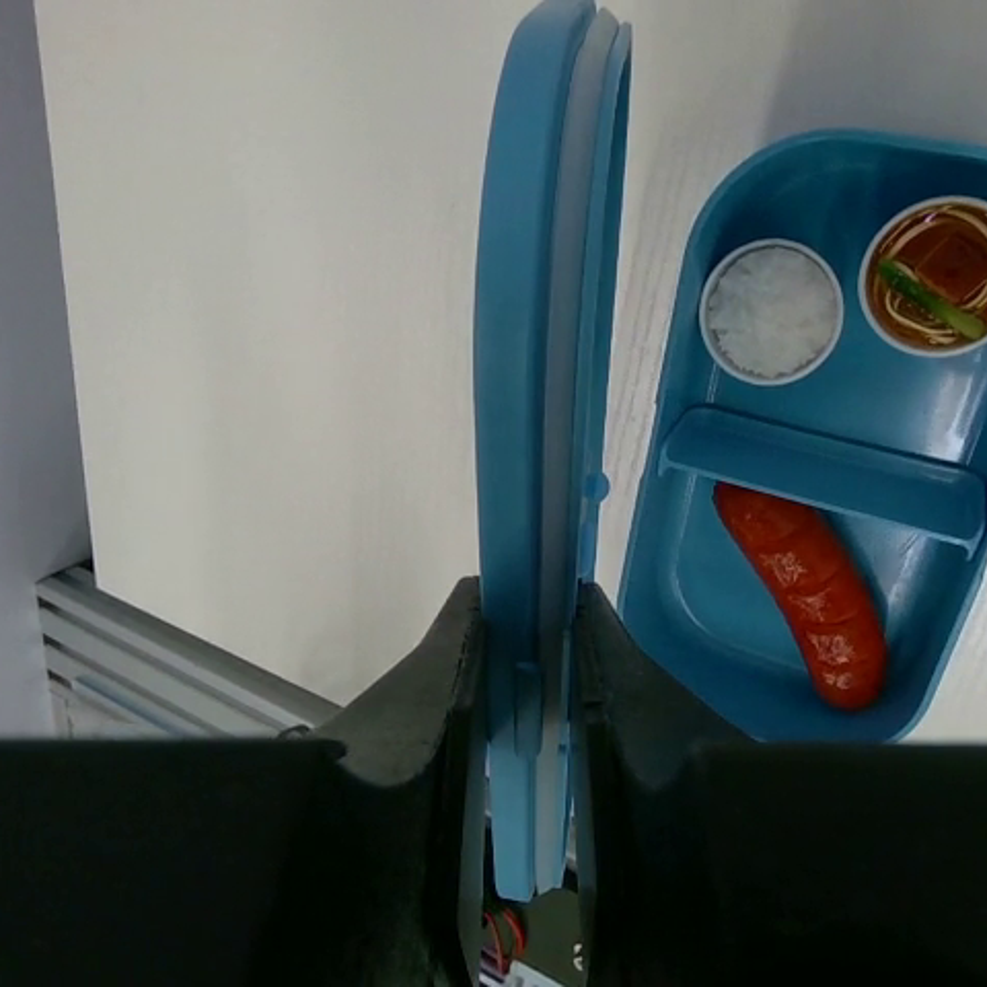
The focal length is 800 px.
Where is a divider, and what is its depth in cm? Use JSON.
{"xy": [926, 494], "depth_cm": 24.0}
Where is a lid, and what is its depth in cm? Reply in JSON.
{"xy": [552, 194], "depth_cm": 9.8}
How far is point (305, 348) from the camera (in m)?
0.345
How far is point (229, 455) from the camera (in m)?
0.389
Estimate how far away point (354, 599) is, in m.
0.385
